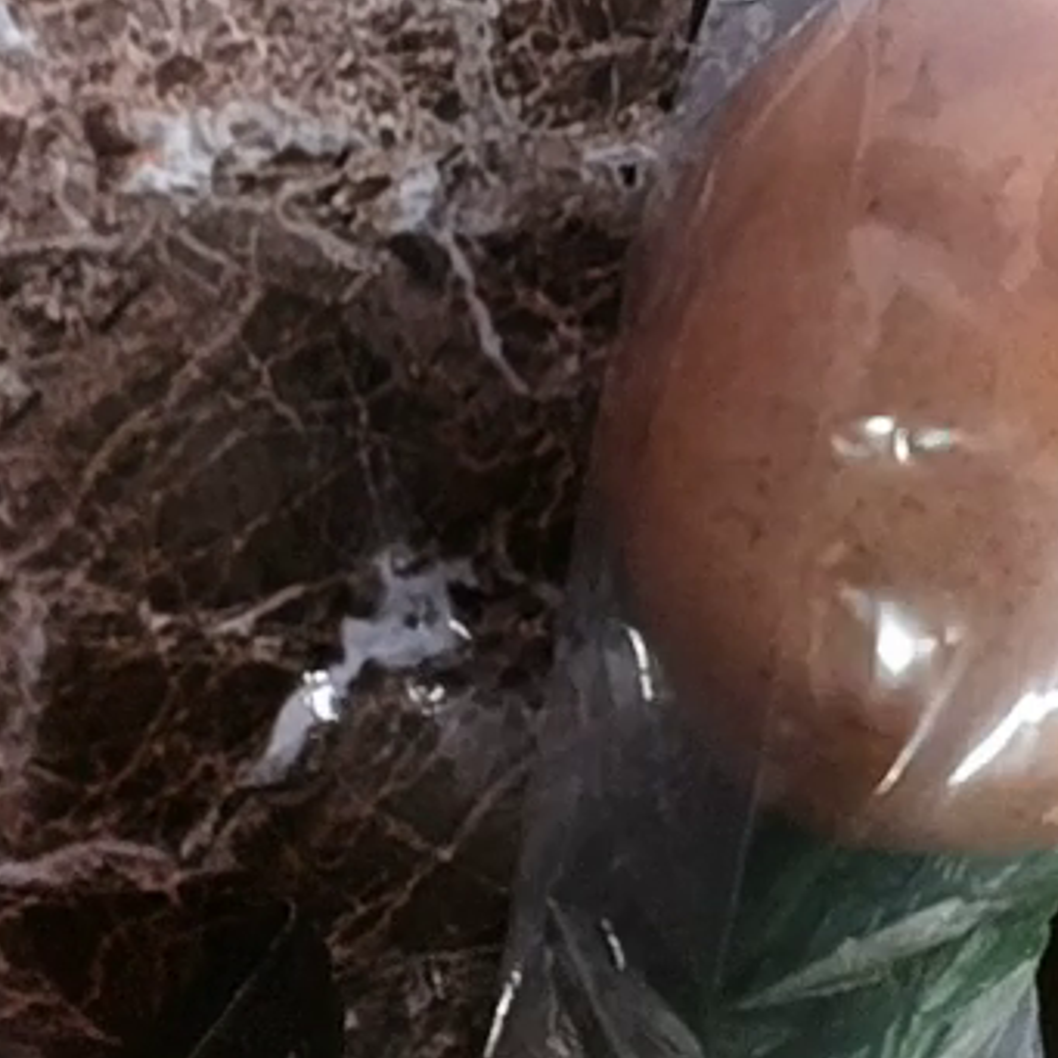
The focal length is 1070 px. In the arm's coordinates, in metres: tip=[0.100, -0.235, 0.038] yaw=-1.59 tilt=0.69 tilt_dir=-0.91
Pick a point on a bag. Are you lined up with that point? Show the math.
Bag: at (1056, 529)
Going straight down, the gripper lands at: (580, 870)
Gap right in the image ≈ 0.019 m
Gap up in the image ≈ 0.042 m
Image right, in the arm's axes = (cos(yaw), sin(yaw)) = (cos(-1.59), sin(-1.59)) = (-0.019, -1.000)
Image up, in the arm's axes = (-sin(yaw), cos(yaw)) = (1.000, -0.019)
Move = gap right × image right + gap up × image up = 0.019 × (-0.019, -1.000) + 0.042 × (1.000, -0.019) = (0.042, -0.020) m
Goal = tip + move = (0.100, -0.235) + (0.042, -0.020) = (0.142, -0.255) m
Length of the move = √(0.042² + (-0.020)²) = 0.047 m
Lined up (within 0.02 m)? 0.047 ≥ 0.02, so no
